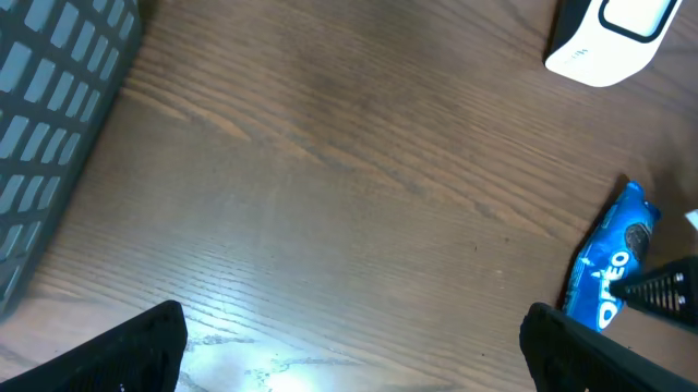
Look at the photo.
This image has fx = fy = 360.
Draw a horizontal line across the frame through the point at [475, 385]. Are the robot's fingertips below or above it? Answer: above
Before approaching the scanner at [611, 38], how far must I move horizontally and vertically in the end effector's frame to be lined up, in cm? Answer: right 25.3 centimetres; up 6.1 centimetres
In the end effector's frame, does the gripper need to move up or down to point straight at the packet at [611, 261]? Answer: down
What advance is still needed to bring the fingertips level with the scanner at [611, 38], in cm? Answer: roughly 30.6 centimetres
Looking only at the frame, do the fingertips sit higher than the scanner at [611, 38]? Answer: no
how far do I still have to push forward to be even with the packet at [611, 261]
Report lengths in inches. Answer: roughly 9.4 inches
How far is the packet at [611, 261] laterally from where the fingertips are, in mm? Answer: right 279 millimetres
